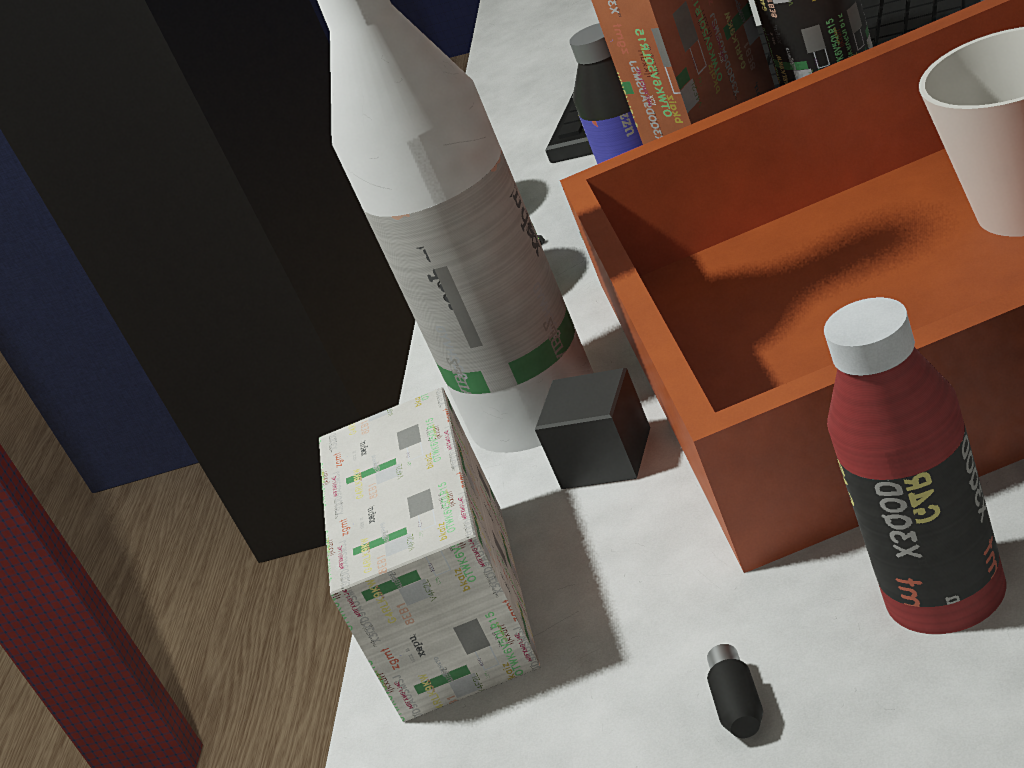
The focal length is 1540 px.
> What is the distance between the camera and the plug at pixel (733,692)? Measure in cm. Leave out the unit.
59.7
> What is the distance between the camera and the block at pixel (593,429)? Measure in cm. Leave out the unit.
75.0
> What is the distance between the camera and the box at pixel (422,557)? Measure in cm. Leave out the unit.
63.7
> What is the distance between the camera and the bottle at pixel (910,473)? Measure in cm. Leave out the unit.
56.4
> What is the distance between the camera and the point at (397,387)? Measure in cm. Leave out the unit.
258.3
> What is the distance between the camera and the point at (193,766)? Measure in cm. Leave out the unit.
216.9
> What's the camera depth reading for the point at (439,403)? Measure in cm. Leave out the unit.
73.3
